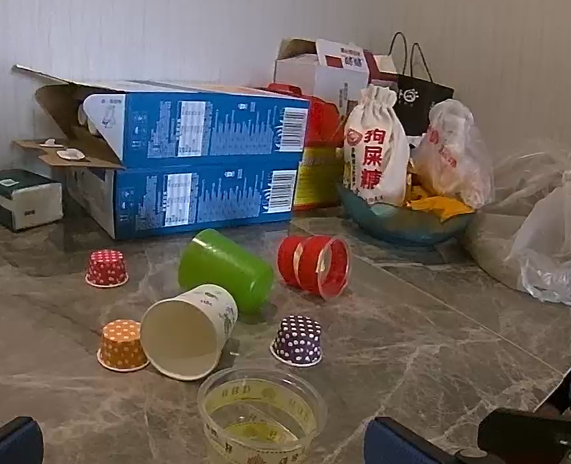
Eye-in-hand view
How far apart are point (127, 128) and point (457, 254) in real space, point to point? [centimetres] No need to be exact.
Roughly 57 cm in a straight line.
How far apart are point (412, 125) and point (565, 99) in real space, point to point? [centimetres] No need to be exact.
Roughly 38 cm in a straight line.
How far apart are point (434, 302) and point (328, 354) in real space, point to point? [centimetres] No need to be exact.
Roughly 22 cm in a straight line.
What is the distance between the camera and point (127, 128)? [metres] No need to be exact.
0.61 m.
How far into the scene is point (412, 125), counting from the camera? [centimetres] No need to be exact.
Close to 114 cm.
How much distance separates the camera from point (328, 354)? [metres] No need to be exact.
I'd estimate 0.48 m.
